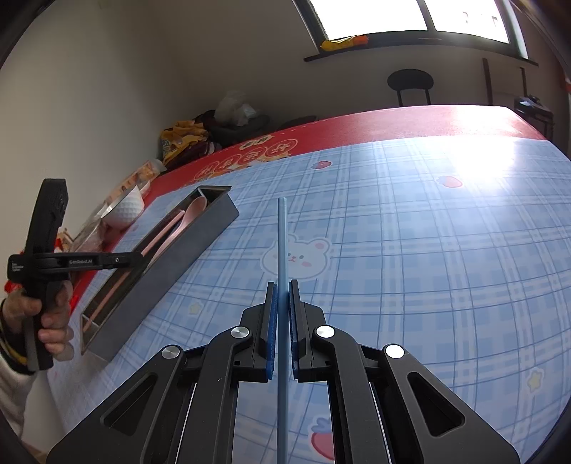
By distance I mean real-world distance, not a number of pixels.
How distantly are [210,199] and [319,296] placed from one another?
22.8cm

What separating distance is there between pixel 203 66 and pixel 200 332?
1.491 metres

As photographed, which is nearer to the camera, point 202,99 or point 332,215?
point 332,215

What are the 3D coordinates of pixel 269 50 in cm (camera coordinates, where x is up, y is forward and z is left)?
(102.4, 88.6, 6.3)

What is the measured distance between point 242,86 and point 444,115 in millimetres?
1163

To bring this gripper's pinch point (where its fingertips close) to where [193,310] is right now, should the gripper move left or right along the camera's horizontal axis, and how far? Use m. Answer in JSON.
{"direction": "left", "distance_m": 0.087}

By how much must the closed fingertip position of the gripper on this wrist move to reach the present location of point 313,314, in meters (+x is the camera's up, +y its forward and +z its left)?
(0.003, -0.038, -0.013)

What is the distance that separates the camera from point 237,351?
0.070 metres

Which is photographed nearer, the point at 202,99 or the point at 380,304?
the point at 380,304

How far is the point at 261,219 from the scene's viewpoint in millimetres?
262

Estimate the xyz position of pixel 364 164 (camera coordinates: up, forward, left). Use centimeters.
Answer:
(9.8, 26.8, -11.1)

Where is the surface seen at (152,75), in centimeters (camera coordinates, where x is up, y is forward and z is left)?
(95.3, 86.5, 76.0)

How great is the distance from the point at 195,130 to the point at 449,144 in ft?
3.546

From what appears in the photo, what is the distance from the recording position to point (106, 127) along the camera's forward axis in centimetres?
69.2

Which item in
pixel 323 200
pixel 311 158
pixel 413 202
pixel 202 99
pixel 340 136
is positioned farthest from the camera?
pixel 202 99

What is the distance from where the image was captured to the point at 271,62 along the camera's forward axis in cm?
93.9

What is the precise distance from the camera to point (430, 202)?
0.176 m

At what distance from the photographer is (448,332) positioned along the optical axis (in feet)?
0.320

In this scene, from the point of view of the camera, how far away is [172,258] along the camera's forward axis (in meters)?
0.228

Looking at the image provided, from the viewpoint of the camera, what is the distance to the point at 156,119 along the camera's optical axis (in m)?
0.948

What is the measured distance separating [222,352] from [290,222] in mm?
183

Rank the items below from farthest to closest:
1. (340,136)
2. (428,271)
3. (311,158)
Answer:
(340,136) → (311,158) → (428,271)

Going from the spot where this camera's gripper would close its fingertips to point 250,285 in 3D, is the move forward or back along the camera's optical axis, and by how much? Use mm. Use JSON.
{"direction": "forward", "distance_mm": 64}

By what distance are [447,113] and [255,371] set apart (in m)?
0.520

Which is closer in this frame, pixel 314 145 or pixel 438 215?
pixel 438 215

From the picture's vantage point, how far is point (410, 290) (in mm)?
130

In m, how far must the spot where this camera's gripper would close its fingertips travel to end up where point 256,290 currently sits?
0.061
